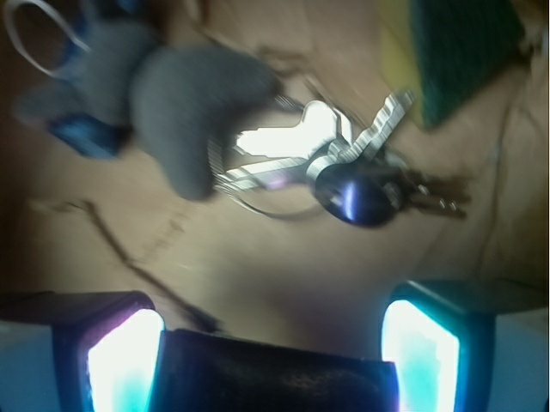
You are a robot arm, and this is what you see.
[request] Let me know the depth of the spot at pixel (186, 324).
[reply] 12.1 cm
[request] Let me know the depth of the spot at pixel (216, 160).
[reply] 10.8 cm
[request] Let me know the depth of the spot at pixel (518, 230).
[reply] 9.3 cm
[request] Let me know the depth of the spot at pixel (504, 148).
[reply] 9.6 cm
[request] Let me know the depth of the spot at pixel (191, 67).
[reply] 9.1 cm
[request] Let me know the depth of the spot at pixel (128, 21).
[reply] 8.7 cm
